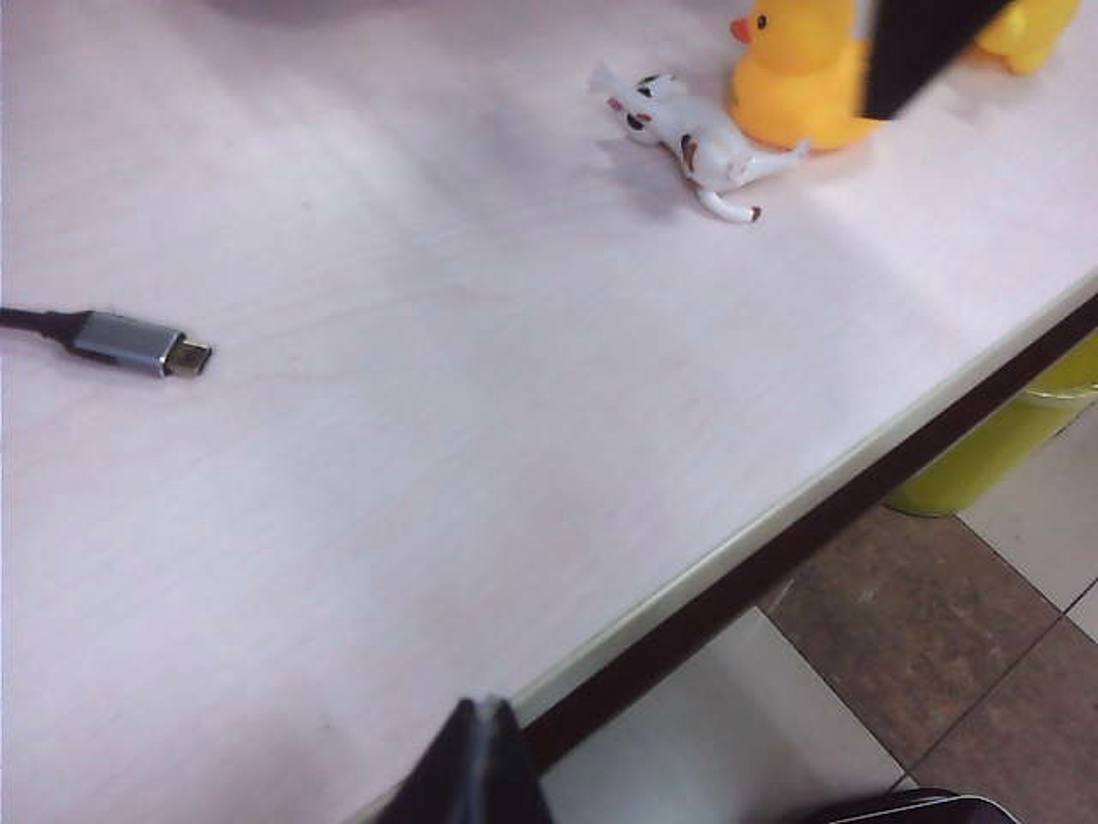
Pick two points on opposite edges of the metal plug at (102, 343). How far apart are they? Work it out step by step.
Real size ≈ 1.1 cm
Opposite edges: (99, 360), (110, 313)
Size in pixels = √((110 - 99)² + (360 - 313)²) = 48 px
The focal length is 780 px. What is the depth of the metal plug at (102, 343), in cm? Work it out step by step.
Depth = focal length × real size / size in pixels = 780 × 1.1 / 48 = 17.9 cm
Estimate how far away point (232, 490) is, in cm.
16.3
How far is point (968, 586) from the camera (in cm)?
94.5
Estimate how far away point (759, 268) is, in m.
0.207
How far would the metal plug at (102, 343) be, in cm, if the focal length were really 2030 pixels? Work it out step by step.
Depth = focal length × real size / size in pixels = 2030 × 1.1 / 48 = 46.5 cm
